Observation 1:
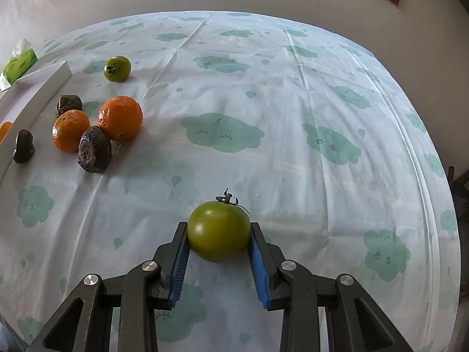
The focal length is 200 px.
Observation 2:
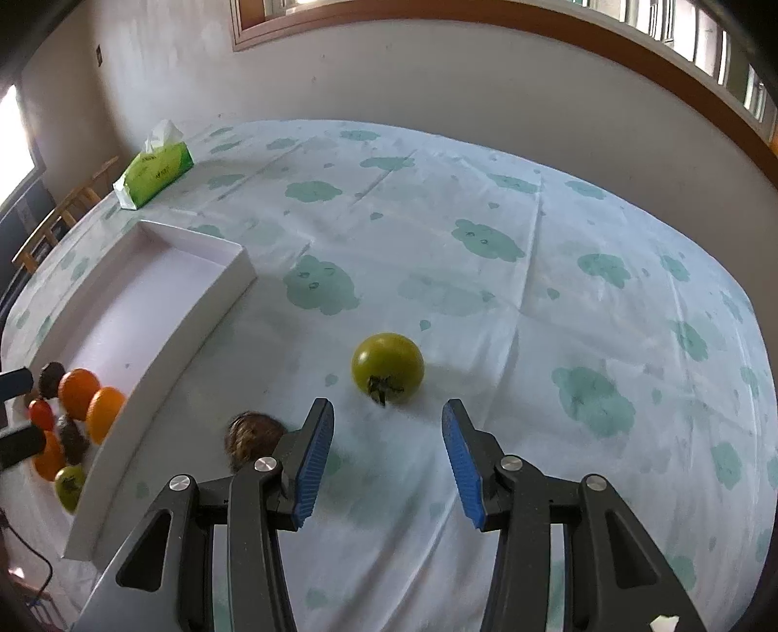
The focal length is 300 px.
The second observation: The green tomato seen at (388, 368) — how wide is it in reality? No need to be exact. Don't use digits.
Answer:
four centimetres
